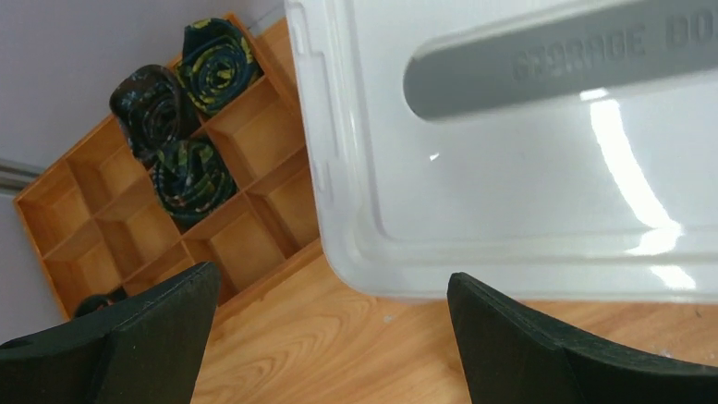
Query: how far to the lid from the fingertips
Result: I estimate 6.1 inches.
